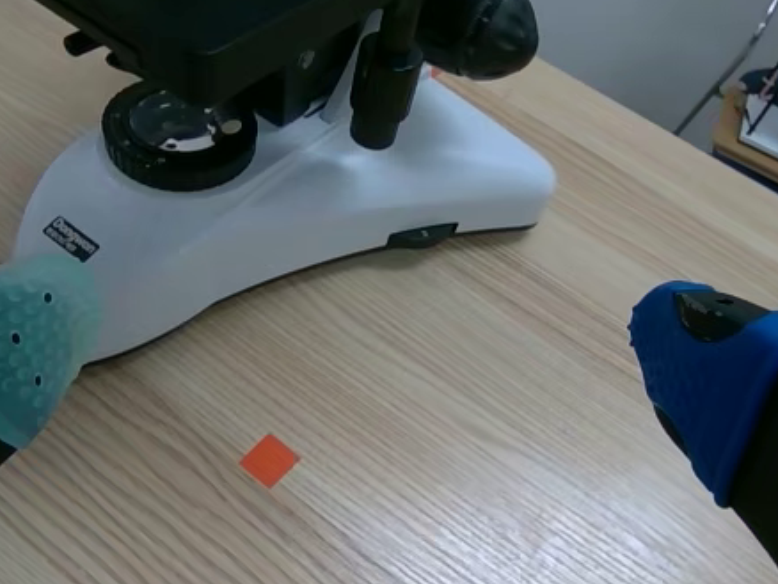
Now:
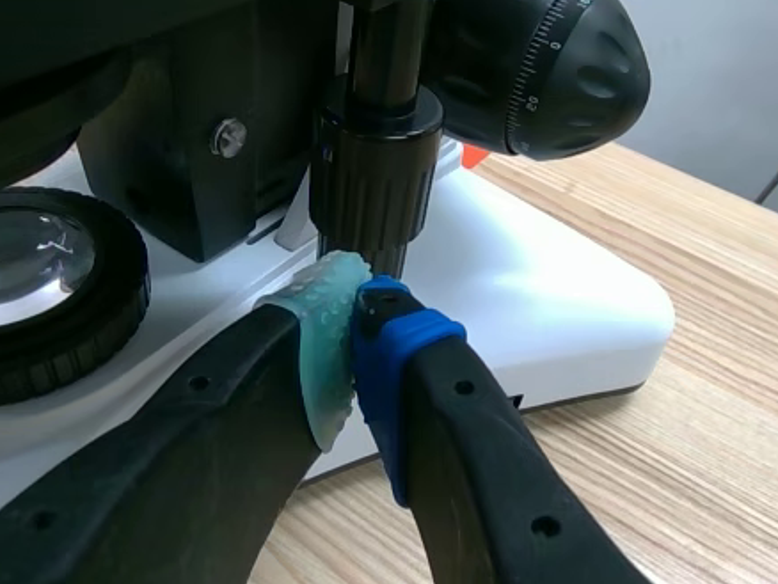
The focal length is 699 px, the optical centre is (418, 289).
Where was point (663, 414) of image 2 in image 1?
[547, 246]
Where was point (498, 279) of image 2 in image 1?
[448, 150]
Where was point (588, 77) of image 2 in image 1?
[502, 38]
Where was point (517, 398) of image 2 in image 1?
[454, 225]
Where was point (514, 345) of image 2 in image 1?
[454, 190]
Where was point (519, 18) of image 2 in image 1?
[468, 1]
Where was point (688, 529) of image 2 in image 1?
[549, 308]
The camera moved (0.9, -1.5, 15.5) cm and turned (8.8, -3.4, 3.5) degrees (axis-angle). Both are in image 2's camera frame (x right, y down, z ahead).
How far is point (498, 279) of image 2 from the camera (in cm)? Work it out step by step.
Same point in image 1: (448, 150)
Lens distortion: small
Without the rotation = (448, 150) rotated by (-8.8, 3.4, -3.5) degrees = (484, 256)
Parallax in y = 256 - 279 = -23 px
Pixels from centre = 256 - 289 = -33 px
Depth = (focal length * move down - pixels from centre * move ahead) / parallax = (699 * (-1.5) - (-33) * 15.5) / (-23) = (-1048.5 - (-511.5)) / (-23) = -537 / (-23) = 23.3 cm
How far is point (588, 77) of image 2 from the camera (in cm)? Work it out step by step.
Same point in image 1: (502, 38)
Lens distortion: small
Without the rotation = (502, 38) rotated by (-8.8, 3.4, -3.5) degrees = (528, 147)
Parallax in y = 147 - 77 = 70 px
Pixels from centre = 147 - 289 = -142 px
Depth = (focal length * move down - pixels from centre * move ahead) / parallax = (699 * (-1.5) - (-142) * 15.5) / 70 = (-1048.5 - (-2201)) / 70 = 1152.5 / 70 = 16.5 cm
